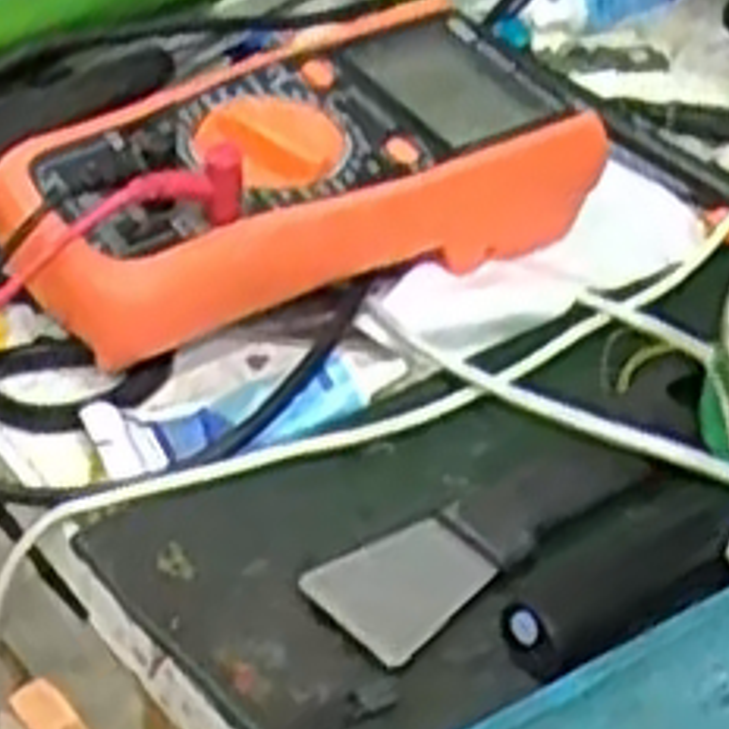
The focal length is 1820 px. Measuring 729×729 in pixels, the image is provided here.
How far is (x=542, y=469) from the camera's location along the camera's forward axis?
510 millimetres

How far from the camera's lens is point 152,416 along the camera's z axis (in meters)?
0.525

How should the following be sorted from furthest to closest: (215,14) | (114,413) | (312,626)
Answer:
1. (215,14)
2. (114,413)
3. (312,626)

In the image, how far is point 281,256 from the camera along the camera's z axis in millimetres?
533

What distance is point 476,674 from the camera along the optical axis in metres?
0.454

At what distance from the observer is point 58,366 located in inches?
20.73

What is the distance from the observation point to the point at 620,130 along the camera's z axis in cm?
63.1

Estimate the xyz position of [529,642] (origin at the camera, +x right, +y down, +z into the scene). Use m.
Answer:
(0.041, 0.070, 0.457)

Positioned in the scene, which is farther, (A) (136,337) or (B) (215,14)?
(B) (215,14)

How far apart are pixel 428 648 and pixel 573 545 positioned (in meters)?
0.055

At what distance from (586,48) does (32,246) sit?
0.944ft

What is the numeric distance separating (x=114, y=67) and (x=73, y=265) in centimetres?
14.7

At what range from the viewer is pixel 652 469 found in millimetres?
509

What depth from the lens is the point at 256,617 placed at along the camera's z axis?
460 mm

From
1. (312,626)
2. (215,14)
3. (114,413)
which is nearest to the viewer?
(312,626)

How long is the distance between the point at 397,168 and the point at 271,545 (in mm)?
131

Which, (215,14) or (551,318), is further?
(215,14)

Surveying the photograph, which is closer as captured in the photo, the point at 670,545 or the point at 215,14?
the point at 670,545

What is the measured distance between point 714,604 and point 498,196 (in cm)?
15.9

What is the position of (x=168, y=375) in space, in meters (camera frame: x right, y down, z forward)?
(-0.058, 0.003, 0.535)

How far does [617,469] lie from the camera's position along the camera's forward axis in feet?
1.673

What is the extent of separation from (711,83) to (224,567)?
33.6cm

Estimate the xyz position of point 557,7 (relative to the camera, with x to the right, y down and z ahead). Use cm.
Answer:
(7.4, -13.7, 71.6)
